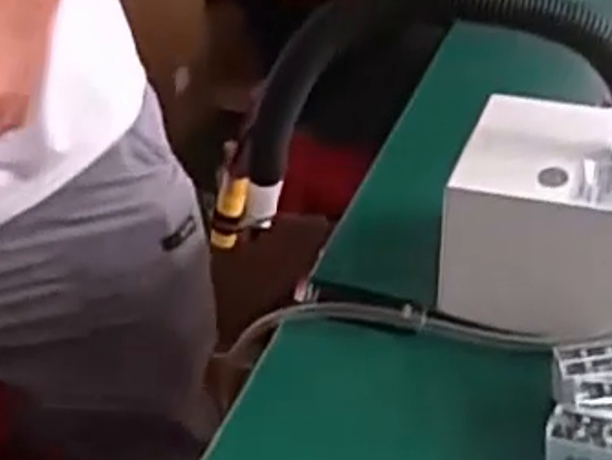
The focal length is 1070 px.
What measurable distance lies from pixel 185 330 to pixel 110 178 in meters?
0.183

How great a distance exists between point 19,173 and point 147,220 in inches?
5.06

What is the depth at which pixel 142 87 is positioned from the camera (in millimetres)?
1010

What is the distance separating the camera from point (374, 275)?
0.720 m

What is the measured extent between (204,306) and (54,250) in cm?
16.1

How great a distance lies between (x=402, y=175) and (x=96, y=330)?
331mm

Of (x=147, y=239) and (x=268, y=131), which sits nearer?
(x=268, y=131)

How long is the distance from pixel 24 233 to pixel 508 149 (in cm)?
44.2

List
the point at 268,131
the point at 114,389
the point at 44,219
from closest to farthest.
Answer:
the point at 268,131 → the point at 44,219 → the point at 114,389

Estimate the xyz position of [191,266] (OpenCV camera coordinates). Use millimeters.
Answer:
(-107, 34, 1023)

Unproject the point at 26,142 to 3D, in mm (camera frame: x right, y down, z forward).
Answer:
(-222, -70, 877)

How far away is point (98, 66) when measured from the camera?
3.242 feet

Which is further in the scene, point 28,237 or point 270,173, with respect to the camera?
point 28,237

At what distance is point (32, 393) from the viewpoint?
40.42 inches

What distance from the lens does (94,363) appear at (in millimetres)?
1023

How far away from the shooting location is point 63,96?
0.998 m

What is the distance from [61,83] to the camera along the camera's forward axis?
0.995 metres

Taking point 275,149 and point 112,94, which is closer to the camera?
point 275,149

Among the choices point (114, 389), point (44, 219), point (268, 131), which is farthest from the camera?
point (114, 389)

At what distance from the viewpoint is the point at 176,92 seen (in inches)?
101.33

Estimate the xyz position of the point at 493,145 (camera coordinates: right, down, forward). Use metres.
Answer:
(0.126, -0.057, 0.708)

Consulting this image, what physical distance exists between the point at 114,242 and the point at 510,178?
17.14 inches

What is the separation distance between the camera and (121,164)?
3.077 ft
